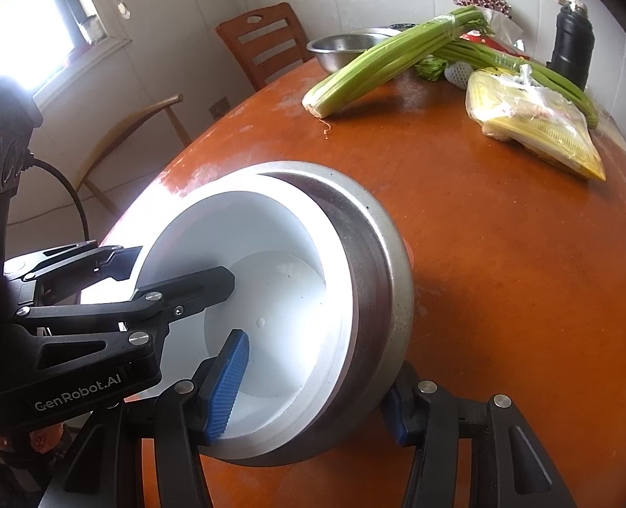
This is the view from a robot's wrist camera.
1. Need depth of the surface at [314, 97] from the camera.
Approx. 0.29 meters.
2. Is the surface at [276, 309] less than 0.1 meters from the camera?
No.
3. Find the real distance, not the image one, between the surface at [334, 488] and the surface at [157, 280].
Approx. 0.16 meters.
